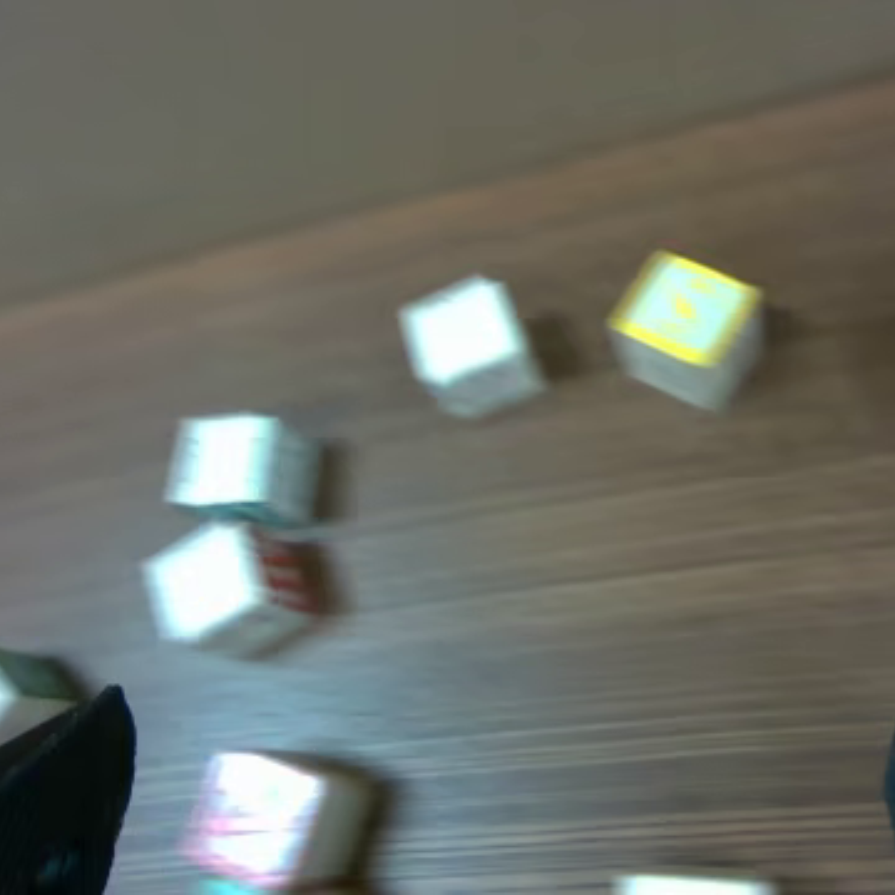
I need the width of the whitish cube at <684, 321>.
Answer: approx. 4.4 centimeters
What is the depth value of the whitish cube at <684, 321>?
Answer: approx. 23.5 centimeters
